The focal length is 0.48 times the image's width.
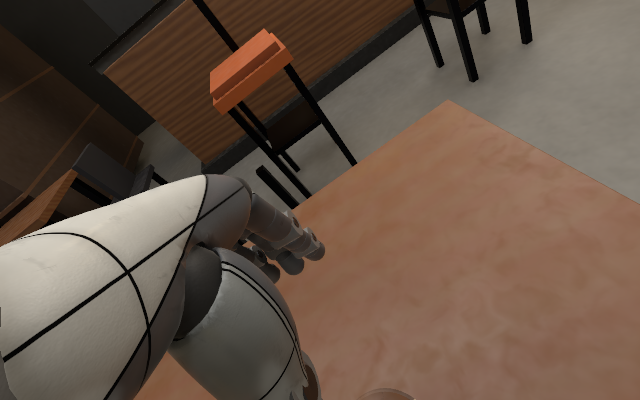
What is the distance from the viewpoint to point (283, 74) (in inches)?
97.33

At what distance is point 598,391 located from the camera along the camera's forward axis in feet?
0.771

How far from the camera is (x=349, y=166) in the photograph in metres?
1.852

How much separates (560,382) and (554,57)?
5.804ft

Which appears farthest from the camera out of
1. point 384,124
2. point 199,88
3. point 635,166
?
point 199,88

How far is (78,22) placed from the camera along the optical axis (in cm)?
459.4

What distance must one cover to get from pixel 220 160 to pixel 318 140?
0.927 m

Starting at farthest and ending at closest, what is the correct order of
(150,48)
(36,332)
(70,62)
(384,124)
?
(70,62) > (150,48) > (384,124) > (36,332)

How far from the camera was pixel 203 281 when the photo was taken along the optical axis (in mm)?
79

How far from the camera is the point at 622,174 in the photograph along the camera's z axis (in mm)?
1046

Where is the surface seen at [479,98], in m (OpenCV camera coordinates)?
(0.806, -0.513, 1.620)

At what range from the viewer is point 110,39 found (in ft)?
15.763

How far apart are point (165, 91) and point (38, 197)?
1258mm

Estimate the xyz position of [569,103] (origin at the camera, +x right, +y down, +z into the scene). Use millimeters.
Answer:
(1026, -397, 1319)

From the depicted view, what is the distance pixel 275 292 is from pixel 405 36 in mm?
2793

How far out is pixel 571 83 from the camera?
1.374 m

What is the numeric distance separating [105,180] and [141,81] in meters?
0.732

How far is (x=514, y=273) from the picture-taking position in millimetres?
314

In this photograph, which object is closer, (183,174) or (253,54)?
(253,54)

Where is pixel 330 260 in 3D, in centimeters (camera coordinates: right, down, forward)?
(1.5, 8.5, 45.1)

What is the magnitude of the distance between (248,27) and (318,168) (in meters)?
1.136

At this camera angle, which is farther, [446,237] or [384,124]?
[384,124]

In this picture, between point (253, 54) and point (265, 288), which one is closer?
point (265, 288)
